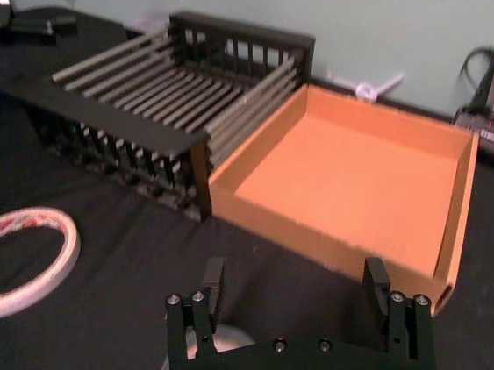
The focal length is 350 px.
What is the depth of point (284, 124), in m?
0.395
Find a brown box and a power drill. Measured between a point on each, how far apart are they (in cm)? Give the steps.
Brown box: pixel (344, 181), depth ≈ 35.2 cm
Power drill: pixel (490, 116), depth ≈ 36.6 cm
Gap in the image plane ≈ 17.3 cm
Depth gap = 36.6 - 35.2 = 1.4 cm
Distance = sqrt(gap in the image plane^2 + depth gap^2) = sqrt(17.3^2 + 1.4^2) = 17.4 cm
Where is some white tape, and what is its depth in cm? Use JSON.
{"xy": [18, 299], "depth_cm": 23.9}
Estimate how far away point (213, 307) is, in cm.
15.6
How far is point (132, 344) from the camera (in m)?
0.226
